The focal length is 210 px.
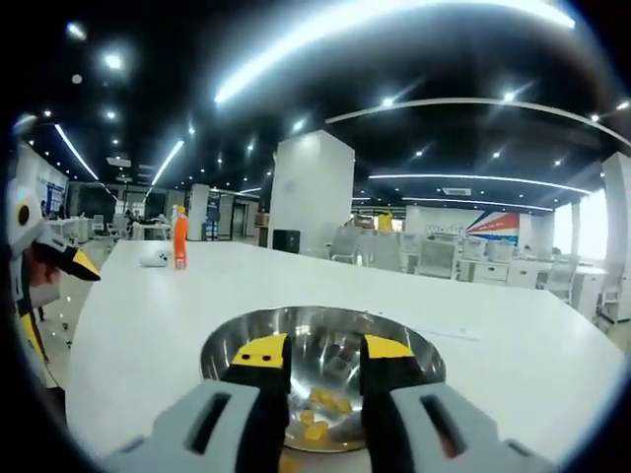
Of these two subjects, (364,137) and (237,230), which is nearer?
(364,137)

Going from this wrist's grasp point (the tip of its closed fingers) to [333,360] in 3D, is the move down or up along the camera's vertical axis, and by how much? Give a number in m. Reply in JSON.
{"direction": "down", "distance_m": 0.073}

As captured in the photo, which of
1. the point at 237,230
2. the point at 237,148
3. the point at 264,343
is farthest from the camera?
the point at 237,230

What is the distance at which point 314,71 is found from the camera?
1.992 metres

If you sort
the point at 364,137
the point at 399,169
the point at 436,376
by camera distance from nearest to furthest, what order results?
the point at 436,376, the point at 364,137, the point at 399,169

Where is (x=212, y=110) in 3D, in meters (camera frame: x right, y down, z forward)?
(-1.906, -2.156, 2.671)

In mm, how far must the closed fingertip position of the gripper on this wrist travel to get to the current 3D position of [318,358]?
102

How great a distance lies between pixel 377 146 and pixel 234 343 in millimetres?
4352

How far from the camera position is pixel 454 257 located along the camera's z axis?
1860 mm

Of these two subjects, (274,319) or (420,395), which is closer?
(420,395)

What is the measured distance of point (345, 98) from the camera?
2.498 meters

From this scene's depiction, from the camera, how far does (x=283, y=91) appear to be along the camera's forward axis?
7.813ft

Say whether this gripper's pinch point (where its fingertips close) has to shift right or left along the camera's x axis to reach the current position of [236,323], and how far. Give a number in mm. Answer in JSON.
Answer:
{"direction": "left", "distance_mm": 102}

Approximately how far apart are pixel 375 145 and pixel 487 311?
4041 mm

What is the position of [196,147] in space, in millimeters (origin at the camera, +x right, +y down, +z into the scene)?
(-3005, -2125, 3880)

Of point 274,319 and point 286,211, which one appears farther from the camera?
point 286,211

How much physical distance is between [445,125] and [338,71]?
2000 millimetres

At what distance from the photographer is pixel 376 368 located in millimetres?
74

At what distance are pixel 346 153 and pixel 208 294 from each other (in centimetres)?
372.9

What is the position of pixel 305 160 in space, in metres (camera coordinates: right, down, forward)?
(-0.320, -1.266, 3.223)

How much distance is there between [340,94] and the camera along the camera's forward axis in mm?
2412

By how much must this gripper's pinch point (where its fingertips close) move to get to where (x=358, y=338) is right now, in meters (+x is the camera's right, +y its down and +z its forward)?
(0.024, 0.052, 0.074)

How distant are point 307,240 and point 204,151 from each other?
3540 mm

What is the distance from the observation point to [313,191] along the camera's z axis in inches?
121.96

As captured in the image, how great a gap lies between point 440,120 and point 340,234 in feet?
8.235

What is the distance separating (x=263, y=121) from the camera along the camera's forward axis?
3.155m

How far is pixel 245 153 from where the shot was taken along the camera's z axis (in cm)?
433.0
